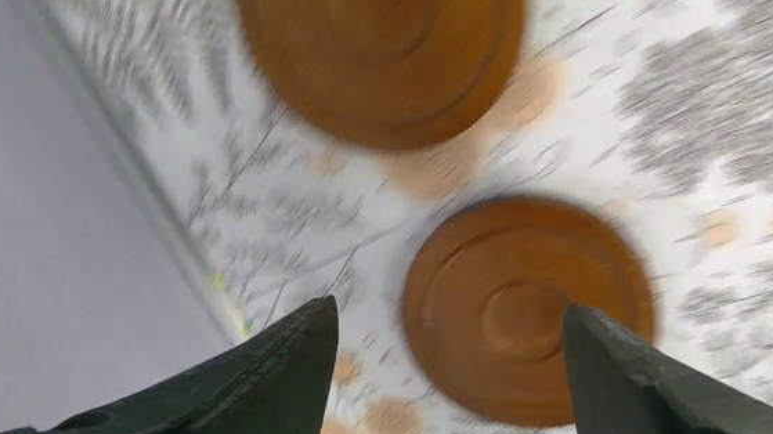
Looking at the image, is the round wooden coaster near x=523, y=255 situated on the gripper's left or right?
Right.
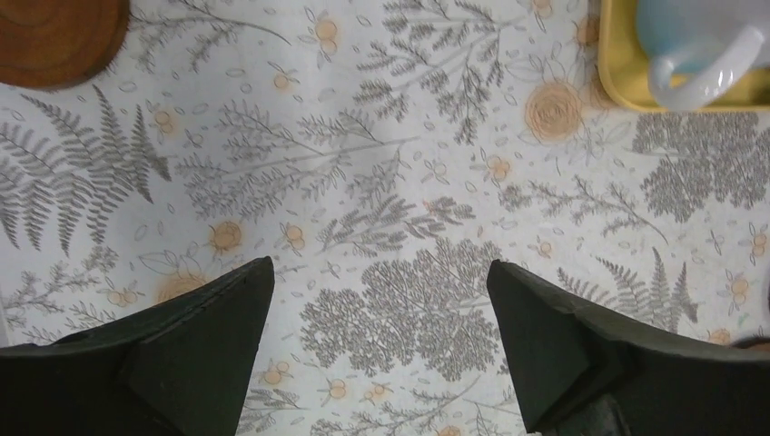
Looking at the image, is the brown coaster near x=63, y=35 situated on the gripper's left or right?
Left.
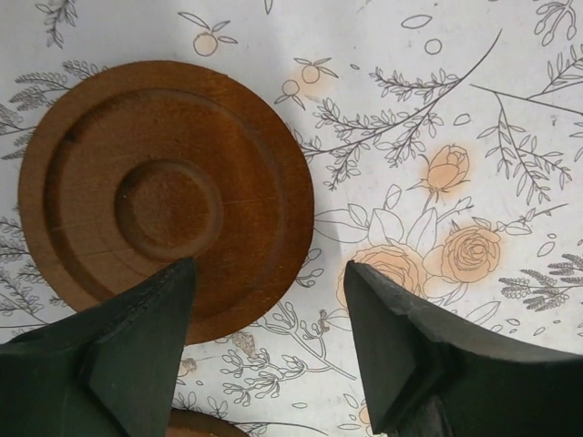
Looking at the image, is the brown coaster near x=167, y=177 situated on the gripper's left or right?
Left.
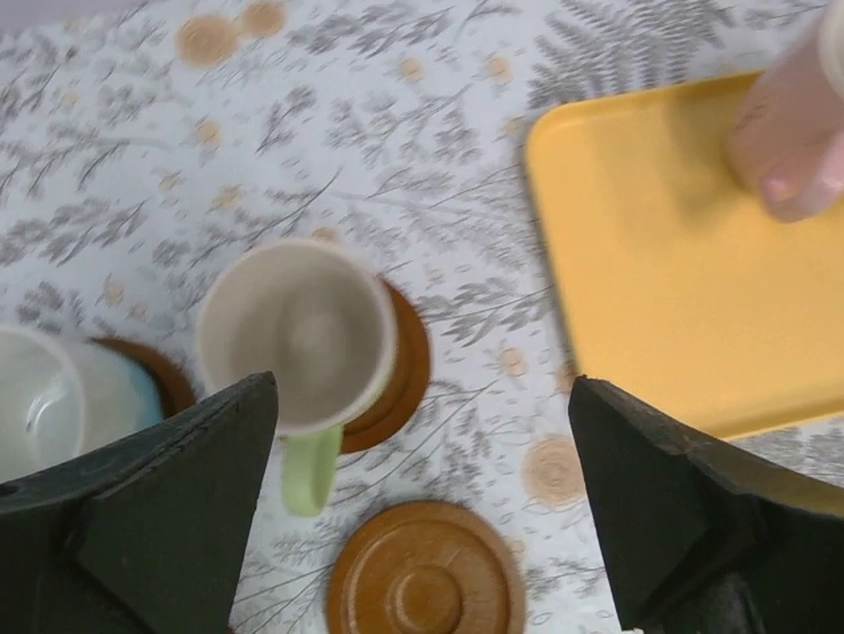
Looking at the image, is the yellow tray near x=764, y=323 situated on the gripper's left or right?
Right.
